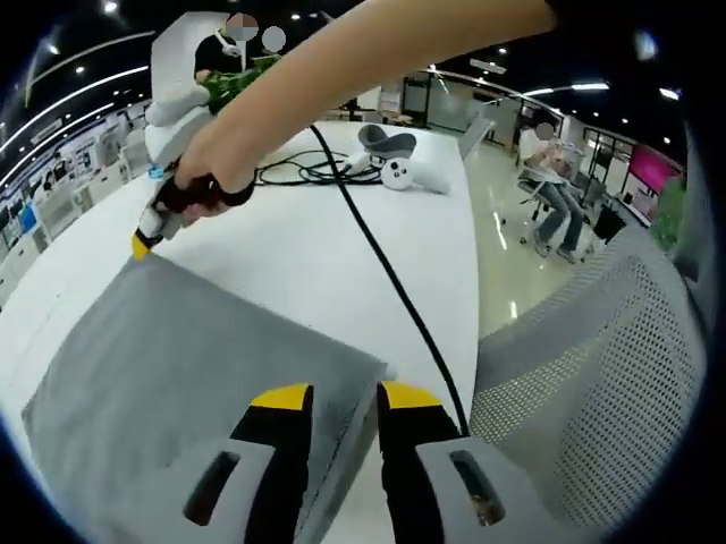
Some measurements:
Prompt: distance from camera to the spot at pixel [222, 115]? Round it.
Response: 12 cm.

Prompt: Measured from the camera, is the white worktop located at [295, 244] farther than the spot at pixel [267, 299]? Yes or no?
Response: Yes.

Prompt: Can you tell if the spot at pixel [509, 217] is more than 120 cm away from the camera? Yes or no?
Response: Yes.

Prompt: Depth to the spot at pixel [220, 145], please. Round it.
Response: 13 cm.

Prompt: The spot at pixel [412, 376] or the spot at pixel [449, 426], which one's closer?
Response: The spot at pixel [449, 426].

Prompt: Has the spot at pixel [487, 246] got more than 300 cm of space between it and the camera? Yes or no?
Response: No.

